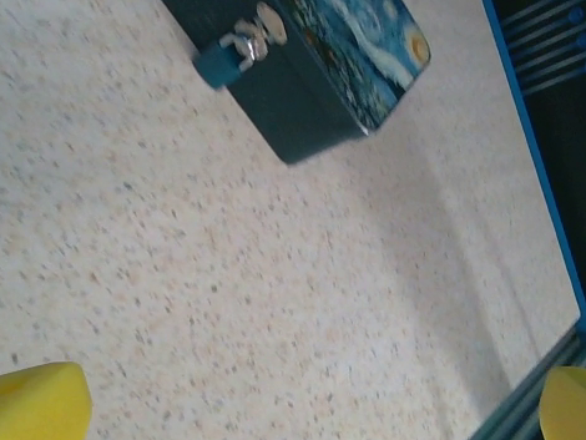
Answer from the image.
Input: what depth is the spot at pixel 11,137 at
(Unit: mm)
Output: It's roughly 227 mm from the lens.
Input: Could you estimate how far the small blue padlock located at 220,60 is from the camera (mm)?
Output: The camera is 293 mm from the small blue padlock located at 220,60.
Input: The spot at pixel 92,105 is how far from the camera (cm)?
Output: Around 25.7 cm.
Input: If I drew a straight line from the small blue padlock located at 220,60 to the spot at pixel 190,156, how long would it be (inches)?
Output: Looks like 2.4 in.
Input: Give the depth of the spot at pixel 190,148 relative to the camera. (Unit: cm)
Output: The camera is 29.1 cm from the spot at pixel 190,148.
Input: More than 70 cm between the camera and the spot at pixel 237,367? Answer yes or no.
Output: No
